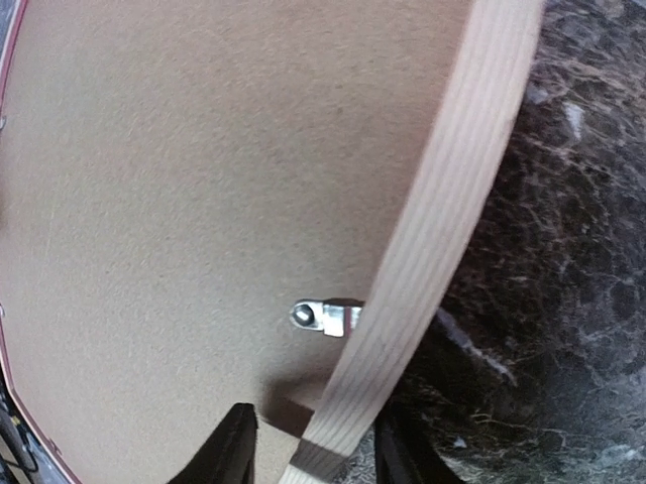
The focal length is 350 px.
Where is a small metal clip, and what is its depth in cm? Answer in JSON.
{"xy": [333, 317], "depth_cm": 9.4}
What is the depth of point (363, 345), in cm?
7.9
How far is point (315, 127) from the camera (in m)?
0.088
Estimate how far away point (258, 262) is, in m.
0.100
